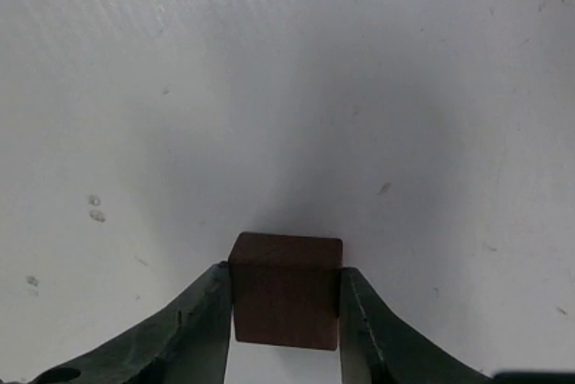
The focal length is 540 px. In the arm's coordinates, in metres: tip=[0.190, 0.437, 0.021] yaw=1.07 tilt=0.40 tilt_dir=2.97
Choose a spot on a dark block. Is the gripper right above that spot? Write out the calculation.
Dark block: at (287, 280)
Going straight down, the gripper lands at: (285, 278)
Error right in the picture ≈ 0.002 m
Error up in the picture ≈ 0.005 m
Picture right, in the arm's axes = (cos(yaw), sin(yaw)) = (cos(1.07), sin(1.07)) = (0.480, 0.877)
Picture up, in the arm's axes = (-sin(yaw), cos(yaw)) = (-0.877, 0.480)
Move = error right · picture right + error up · picture up = 0.002 · (0.480, 0.877) + 0.005 · (-0.877, 0.480) = (-0.003, 0.004) m
Target = tip + move = (0.190, 0.437) + (-0.003, 0.004) = (0.187, 0.441) m
Distance to move = √((-0.003)² + 0.004²) = 0.005 m
Lined up (within 0.02 m)? 0.005 < 0.02, so yes
